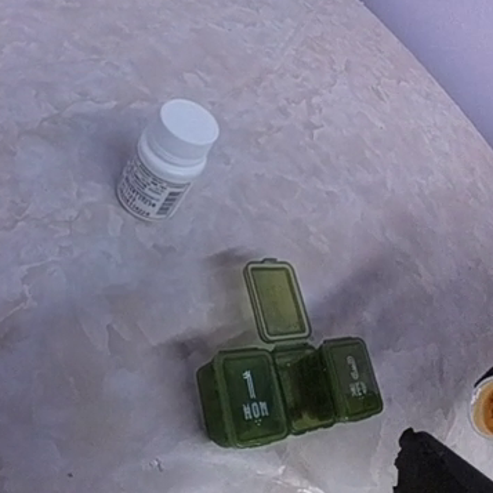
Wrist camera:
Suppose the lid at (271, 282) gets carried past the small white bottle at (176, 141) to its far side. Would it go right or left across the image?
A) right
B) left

B

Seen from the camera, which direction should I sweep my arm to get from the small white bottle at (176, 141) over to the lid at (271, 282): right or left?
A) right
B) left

A

